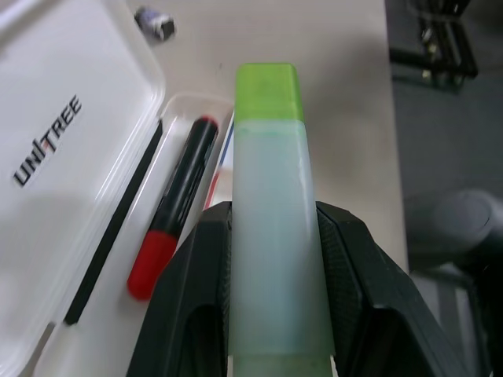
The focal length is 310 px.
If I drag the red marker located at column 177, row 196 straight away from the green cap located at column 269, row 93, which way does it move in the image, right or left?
Left

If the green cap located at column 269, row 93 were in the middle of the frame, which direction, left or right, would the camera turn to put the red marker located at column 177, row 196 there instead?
Left

